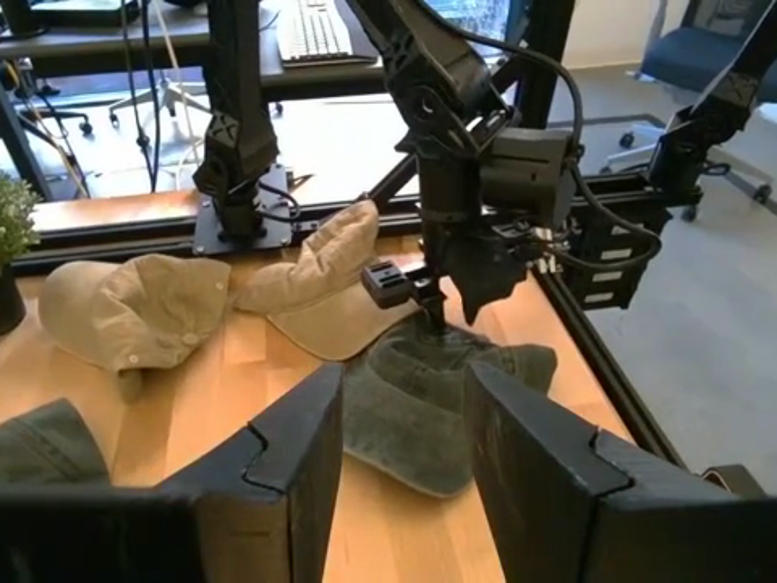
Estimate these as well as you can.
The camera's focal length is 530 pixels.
How much lateral travel brings the tool tip in line with the dark hat @ (39, 451)? Answer in a sentence.
Measured sideways from the fingers, the position of the dark hat @ (39, 451) is 27.0 cm to the left.
From the camera, how far is the dark hat @ (39, 451)? Answer in a sentence.
Relative to the camera, the dark hat @ (39, 451) sits at a depth of 43.7 cm.
tell me up or down in the wrist image to point at the dark hat @ (39, 451)
Answer in a sentence.
In this camera frame, the fingers aim at the dark hat @ (39, 451) once they move down.
